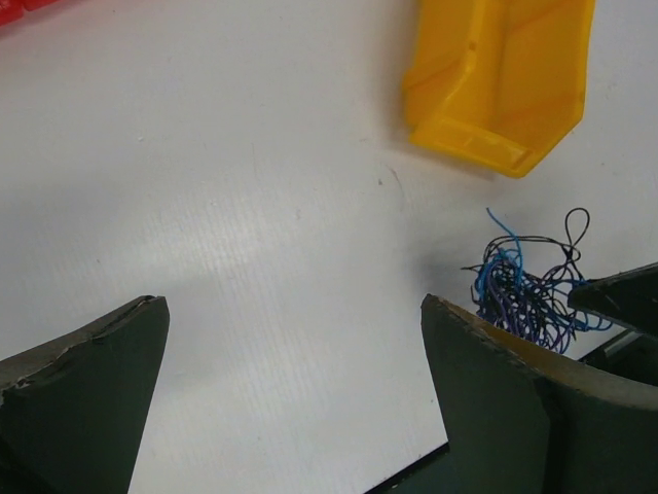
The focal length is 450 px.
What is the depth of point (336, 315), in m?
0.343
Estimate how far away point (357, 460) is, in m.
0.350
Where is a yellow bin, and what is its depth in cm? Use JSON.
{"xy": [495, 77], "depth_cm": 40.6}
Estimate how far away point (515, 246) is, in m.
0.416
